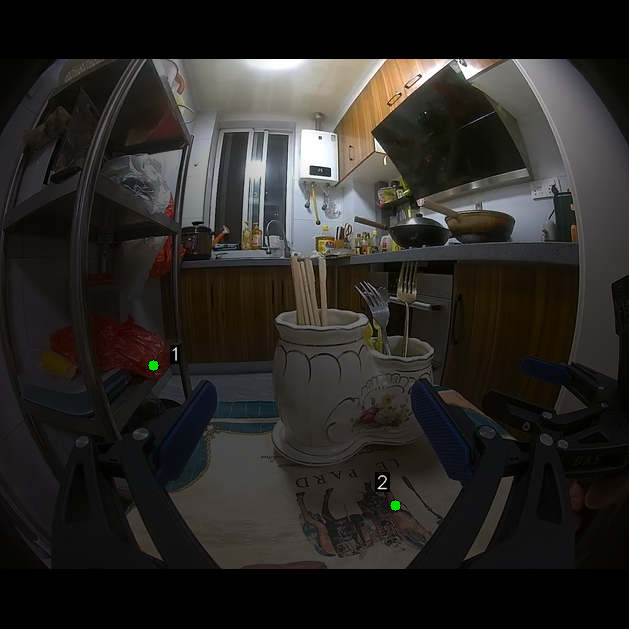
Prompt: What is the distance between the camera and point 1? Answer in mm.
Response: 498 mm.

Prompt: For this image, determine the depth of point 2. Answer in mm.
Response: 155 mm.

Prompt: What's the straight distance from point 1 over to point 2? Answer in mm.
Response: 581 mm.

